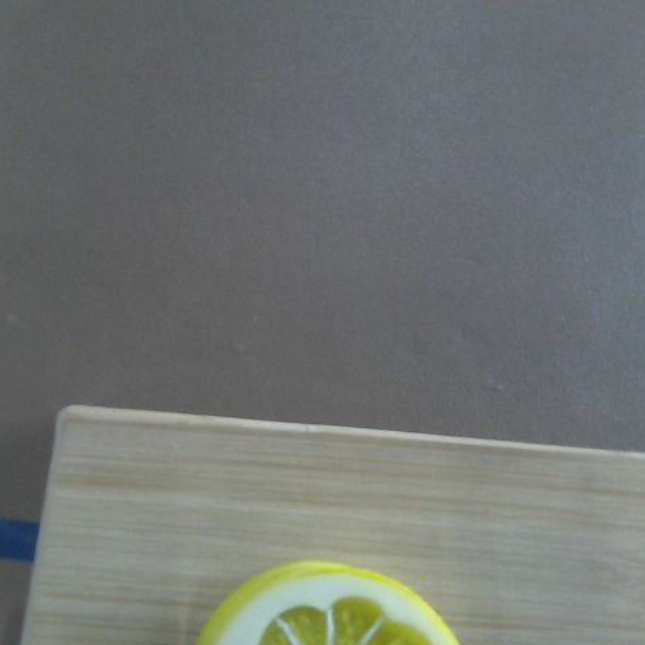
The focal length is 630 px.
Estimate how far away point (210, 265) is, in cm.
19.0
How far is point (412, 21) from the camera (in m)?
0.210
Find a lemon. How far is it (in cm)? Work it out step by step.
Pixel: (308, 610)
Endpoints: (217, 610), (432, 610)
Span in pixels = 432 - 217 = 215 px
Physical span: about 4.7 cm
Distance from the camera = focal length * physical span / span in pixels = 630 * 4.7 / 215 = 13.8 cm
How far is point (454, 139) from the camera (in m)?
0.201
